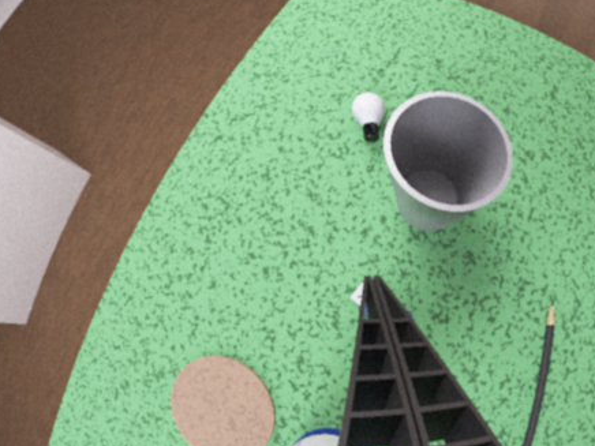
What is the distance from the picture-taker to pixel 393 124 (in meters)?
0.166

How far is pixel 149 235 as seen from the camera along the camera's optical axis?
0.918 ft

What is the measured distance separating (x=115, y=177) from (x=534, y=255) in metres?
1.299

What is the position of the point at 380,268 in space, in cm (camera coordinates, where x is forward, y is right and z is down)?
(23.0, 5.7, 3.1)

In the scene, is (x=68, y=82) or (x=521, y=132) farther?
(x=68, y=82)

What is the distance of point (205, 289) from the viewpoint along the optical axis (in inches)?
10.04

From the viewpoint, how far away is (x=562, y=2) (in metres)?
0.370

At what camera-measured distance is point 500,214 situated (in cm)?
21.9

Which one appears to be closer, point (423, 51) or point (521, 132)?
point (521, 132)

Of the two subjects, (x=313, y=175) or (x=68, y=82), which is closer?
(x=313, y=175)

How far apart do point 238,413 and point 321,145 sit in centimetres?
21.6

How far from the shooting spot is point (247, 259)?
253mm

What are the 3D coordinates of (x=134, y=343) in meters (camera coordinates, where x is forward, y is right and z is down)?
(0.257, -0.141, 0.103)

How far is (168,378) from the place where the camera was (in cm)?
24.3

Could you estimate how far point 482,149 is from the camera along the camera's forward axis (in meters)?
0.175

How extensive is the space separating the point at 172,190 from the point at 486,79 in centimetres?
29.4

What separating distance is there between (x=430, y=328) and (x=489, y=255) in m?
0.067
